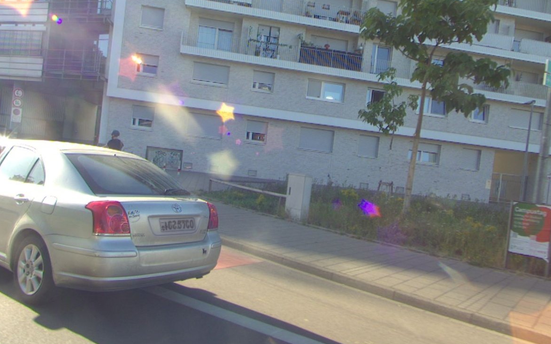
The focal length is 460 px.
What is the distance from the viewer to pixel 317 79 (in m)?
29.3

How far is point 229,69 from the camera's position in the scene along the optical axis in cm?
2858

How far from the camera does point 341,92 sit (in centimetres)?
2981

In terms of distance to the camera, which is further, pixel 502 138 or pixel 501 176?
pixel 501 176

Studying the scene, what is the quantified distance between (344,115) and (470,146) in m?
9.26

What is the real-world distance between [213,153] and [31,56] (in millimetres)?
12621

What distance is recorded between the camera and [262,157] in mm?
29536

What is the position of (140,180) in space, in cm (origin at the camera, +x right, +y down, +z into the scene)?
(-132, 8, 452)

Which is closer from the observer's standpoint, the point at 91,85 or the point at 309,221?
the point at 309,221

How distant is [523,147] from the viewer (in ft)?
103

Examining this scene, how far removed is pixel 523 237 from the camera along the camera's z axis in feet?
26.1

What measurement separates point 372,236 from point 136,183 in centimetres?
679

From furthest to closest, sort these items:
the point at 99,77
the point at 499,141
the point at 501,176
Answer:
1. the point at 501,176
2. the point at 499,141
3. the point at 99,77

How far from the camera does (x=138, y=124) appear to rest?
2863cm

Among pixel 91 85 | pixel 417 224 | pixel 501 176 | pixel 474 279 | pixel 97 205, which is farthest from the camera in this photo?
pixel 501 176

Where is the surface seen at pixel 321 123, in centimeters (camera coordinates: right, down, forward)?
(290, -297, 2940)

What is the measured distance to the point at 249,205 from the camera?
1350 cm

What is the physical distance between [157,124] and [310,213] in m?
19.4

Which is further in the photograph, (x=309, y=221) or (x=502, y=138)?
(x=502, y=138)

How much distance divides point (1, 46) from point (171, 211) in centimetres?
3153

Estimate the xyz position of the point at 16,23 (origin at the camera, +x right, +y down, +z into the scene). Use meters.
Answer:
(-16.29, -9.02, 29.10)

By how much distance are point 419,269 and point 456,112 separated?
432 cm

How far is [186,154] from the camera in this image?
28.9 metres
